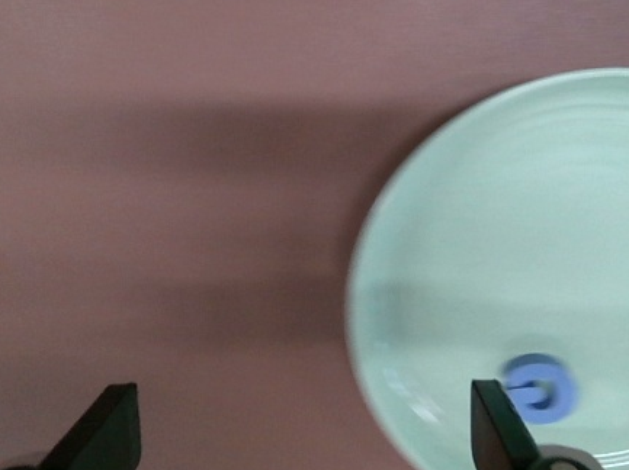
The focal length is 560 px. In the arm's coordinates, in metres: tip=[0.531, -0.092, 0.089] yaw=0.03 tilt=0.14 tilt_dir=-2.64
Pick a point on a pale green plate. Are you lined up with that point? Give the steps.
Pale green plate: at (602, 219)
Going straight down, the gripper lands at: (341, 280)
Error right in the image ≈ 0.111 m
Error up in the image ≈ 0.030 m
Image right, in the arm's axes = (cos(yaw), sin(yaw)) = (cos(0.03), sin(0.03)) = (1.000, 0.030)
Image up, in the arm's axes = (-sin(yaw), cos(yaw)) = (-0.030, 1.000)
Move = error right · image right + error up · image up = 0.111 · (1.000, 0.030) + 0.030 · (-0.030, 1.000) = (0.110, 0.033) m
New position = tip + move = (0.531, -0.092) + (0.110, 0.033) = (0.641, -0.059) m
Length of the move = √(0.110² + 0.033²) = 0.115 m
Lined up (within 0.02 m)? 0.115 ≥ 0.02, so no
